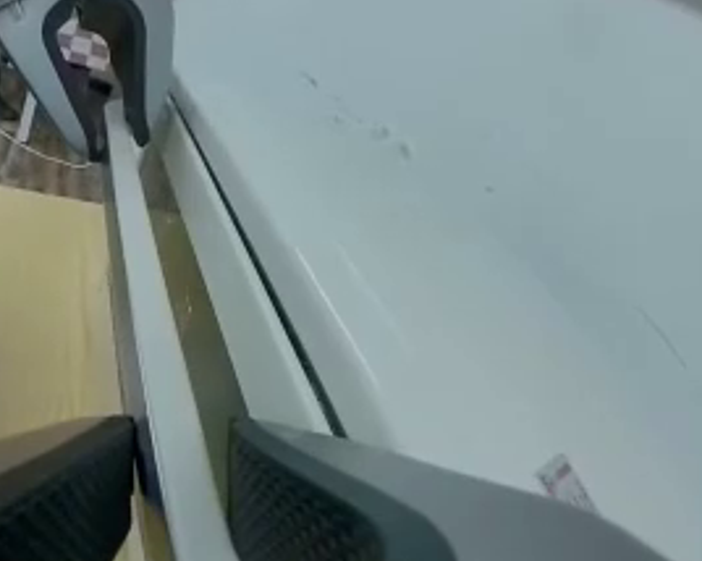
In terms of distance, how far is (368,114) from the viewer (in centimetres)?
66.2

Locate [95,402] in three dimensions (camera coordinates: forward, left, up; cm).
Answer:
(30.5, 22.1, -12.1)

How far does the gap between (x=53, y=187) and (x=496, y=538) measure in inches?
75.98

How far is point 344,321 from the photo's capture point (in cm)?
13.3

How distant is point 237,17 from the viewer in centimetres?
106.6

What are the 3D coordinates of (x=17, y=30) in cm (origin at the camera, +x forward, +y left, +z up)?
(12.3, 15.5, 12.7)

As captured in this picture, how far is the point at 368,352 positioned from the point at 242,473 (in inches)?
1.98

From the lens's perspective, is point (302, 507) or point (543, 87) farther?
point (543, 87)

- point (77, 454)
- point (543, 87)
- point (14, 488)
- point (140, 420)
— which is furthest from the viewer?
point (543, 87)

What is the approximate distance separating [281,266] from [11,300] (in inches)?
13.51

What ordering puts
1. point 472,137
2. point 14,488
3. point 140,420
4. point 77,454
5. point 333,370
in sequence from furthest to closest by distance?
point 472,137, point 333,370, point 140,420, point 77,454, point 14,488

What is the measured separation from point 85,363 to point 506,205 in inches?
19.72

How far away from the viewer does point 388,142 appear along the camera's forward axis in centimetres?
62.7

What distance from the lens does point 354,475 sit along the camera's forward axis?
80 mm

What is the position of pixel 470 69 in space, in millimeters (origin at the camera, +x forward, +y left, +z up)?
(536, -182, 281)

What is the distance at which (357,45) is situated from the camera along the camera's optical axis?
69.0cm

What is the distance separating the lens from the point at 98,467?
0.07 metres

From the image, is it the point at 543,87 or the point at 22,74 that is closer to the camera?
the point at 22,74

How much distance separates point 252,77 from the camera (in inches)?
37.48

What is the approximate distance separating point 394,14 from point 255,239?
0.66 meters

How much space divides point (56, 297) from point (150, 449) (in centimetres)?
35.5

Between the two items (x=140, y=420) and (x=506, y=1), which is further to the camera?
(x=506, y=1)

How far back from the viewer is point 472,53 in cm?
53.2
